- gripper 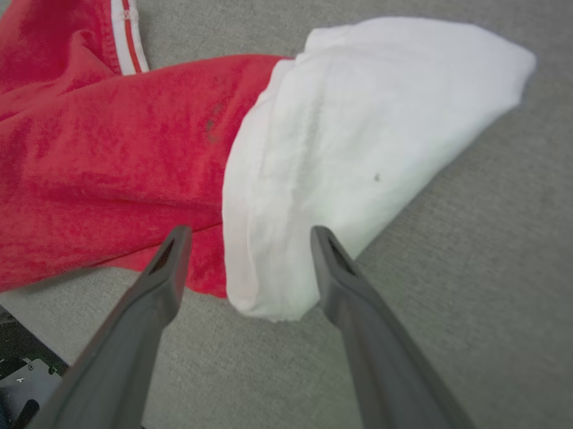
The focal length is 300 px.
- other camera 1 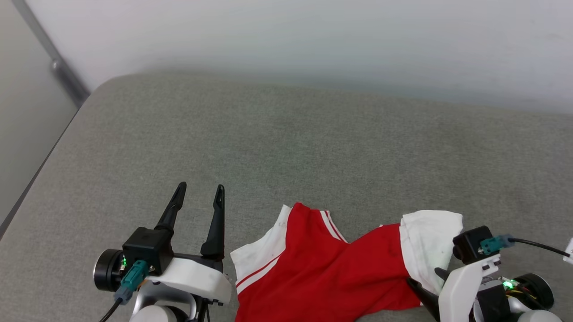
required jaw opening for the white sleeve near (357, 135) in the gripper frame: 7.5 centimeters
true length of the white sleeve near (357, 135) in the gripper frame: 12.4 centimeters
